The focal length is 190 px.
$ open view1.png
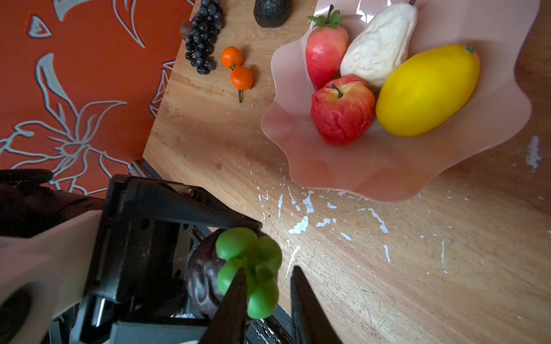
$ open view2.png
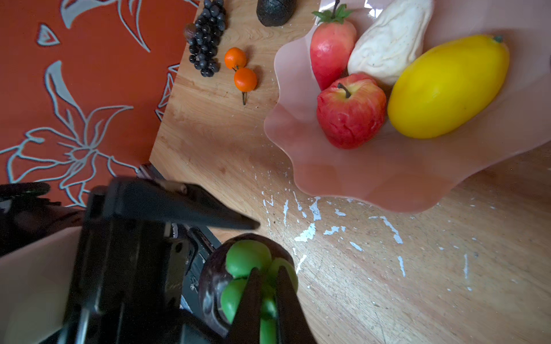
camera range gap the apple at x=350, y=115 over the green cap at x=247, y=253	0.09 m.
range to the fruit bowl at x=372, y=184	0.20 m.
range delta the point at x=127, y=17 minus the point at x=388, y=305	0.30 m.
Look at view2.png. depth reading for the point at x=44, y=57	0.43 m.
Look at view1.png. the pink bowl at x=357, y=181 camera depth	0.21 m.
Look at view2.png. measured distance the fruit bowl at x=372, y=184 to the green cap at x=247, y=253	0.15 m.
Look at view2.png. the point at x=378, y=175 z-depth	0.20 m.
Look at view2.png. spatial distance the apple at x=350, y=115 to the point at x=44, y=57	0.66 m.
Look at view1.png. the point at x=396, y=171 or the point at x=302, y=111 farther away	The point at x=302, y=111.
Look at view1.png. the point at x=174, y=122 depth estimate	0.54 m.
